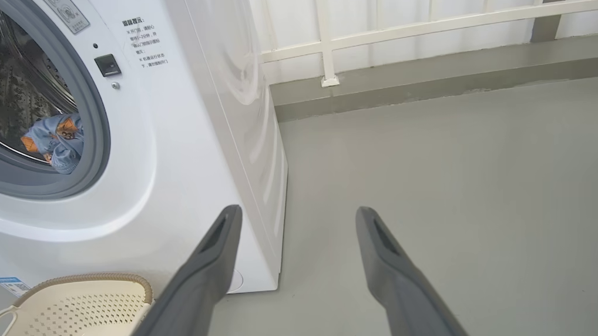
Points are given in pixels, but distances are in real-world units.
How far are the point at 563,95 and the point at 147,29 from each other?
114.1 cm

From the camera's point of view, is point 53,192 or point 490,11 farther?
point 490,11

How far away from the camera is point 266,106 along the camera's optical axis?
61.6 centimetres

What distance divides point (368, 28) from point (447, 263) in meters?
0.895

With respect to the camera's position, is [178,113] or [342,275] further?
[342,275]

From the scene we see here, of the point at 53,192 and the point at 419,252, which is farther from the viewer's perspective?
the point at 419,252

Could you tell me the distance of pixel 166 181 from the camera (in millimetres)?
362

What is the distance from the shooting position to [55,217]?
0.428 m

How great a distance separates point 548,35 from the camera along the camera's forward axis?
3.485ft

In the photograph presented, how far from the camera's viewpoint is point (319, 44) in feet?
3.317

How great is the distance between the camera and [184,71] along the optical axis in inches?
11.28

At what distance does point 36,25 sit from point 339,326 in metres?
0.537

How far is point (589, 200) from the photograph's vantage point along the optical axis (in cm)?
53.2

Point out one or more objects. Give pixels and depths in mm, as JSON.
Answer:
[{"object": "white railing", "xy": [442, 21], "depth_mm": 973}]

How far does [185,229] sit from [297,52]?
2.644ft

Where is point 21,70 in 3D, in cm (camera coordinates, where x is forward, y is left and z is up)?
(53.5, 55.7, 19.7)

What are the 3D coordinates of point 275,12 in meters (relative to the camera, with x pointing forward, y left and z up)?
(1.012, 0.080, 0.559)

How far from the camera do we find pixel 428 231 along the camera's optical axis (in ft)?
1.818
